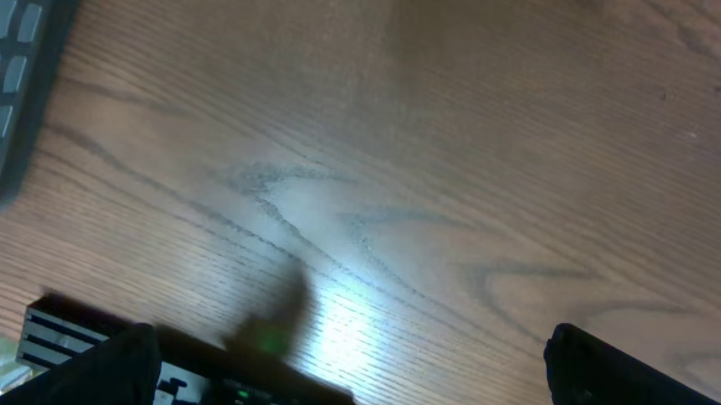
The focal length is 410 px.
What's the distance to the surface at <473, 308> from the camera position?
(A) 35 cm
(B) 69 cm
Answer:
(A) 35 cm
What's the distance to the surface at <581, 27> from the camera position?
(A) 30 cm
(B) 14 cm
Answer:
(A) 30 cm
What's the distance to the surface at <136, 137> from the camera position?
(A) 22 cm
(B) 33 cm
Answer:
(B) 33 cm
